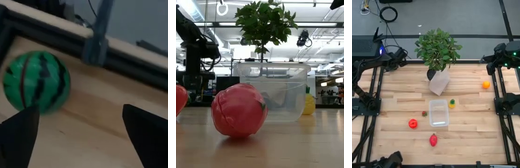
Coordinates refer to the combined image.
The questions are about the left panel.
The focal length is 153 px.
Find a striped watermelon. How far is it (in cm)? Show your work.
Position in the image: (37, 81)
Opposite edges: (3, 83), (70, 83)
Apparent size = 70 - 3 = 67 px
True size ≈ 5.9 cm
Depth = focal length * true size / apparent size = 153 * 5.9 / 67 = 13.5 cm
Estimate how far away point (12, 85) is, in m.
0.129
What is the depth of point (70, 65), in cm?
18.9
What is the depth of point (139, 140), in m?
0.086
